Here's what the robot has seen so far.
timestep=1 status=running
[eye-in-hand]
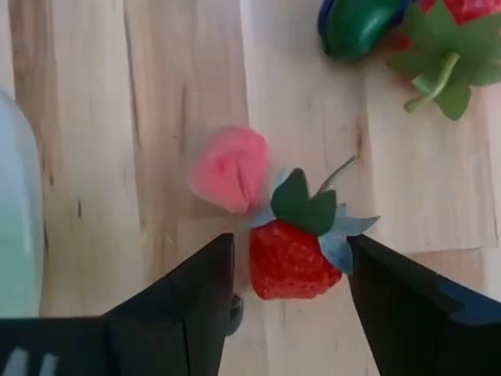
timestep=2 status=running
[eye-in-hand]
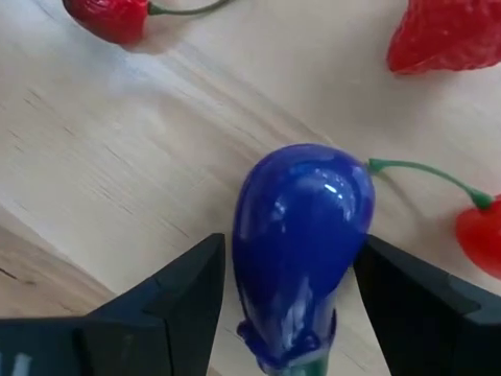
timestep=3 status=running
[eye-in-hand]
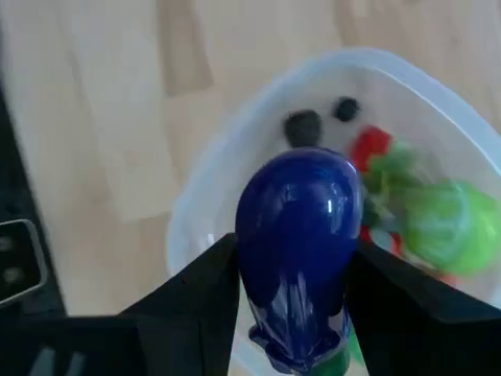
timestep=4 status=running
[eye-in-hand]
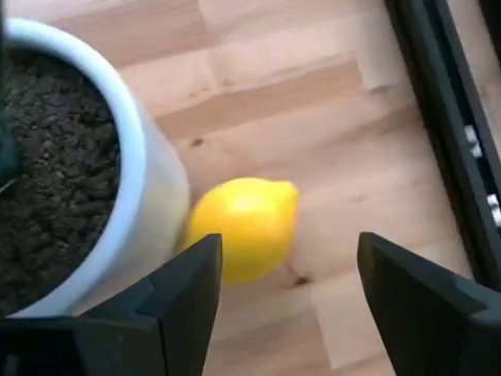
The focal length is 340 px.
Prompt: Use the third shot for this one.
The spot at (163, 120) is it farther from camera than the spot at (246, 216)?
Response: yes

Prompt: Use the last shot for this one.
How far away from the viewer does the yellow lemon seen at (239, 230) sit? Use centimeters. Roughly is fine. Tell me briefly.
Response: The yellow lemon seen at (239, 230) sits about 14cm away.

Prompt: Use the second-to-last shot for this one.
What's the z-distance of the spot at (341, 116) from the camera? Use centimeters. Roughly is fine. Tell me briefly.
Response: 20cm.

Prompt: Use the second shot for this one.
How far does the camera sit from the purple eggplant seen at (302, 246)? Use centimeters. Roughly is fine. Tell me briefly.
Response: About 9cm.

